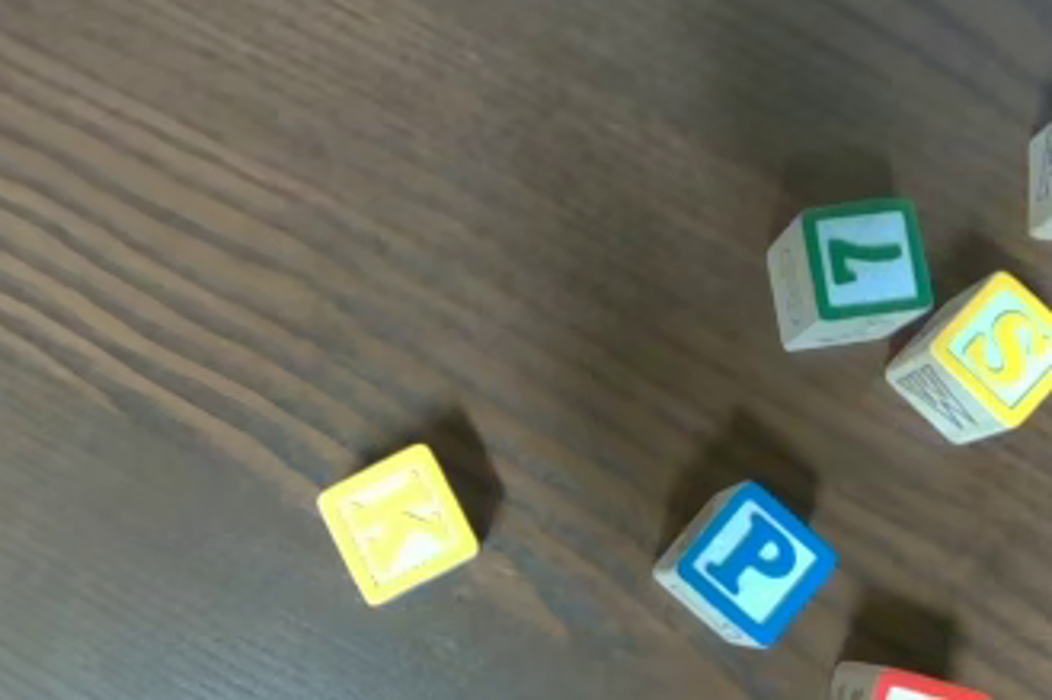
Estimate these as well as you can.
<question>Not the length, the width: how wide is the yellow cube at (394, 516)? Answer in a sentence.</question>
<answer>The yellow cube at (394, 516) is roughly 0.029 meters across.</answer>
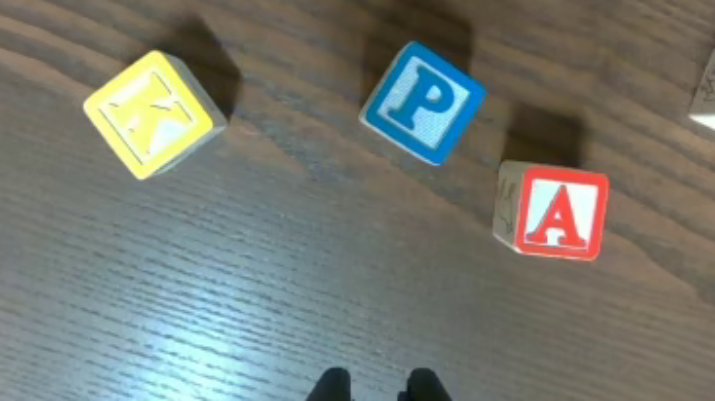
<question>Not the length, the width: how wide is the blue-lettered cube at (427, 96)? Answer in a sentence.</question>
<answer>The blue-lettered cube at (427, 96) is roughly 0.030 meters across.</answer>
